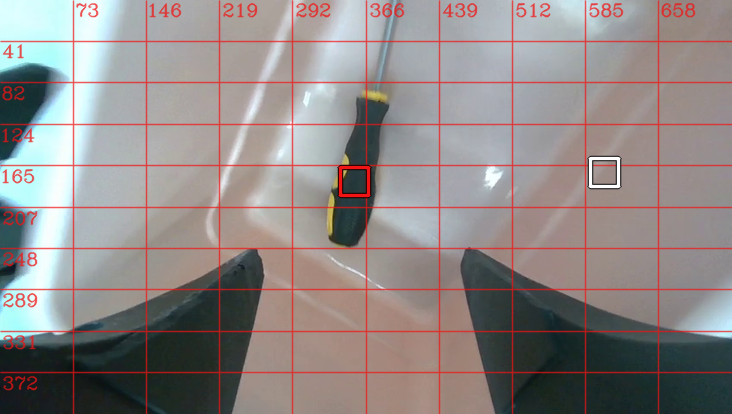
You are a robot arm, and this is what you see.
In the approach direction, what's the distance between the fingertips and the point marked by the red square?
0.096 m
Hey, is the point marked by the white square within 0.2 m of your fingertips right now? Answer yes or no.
Yes
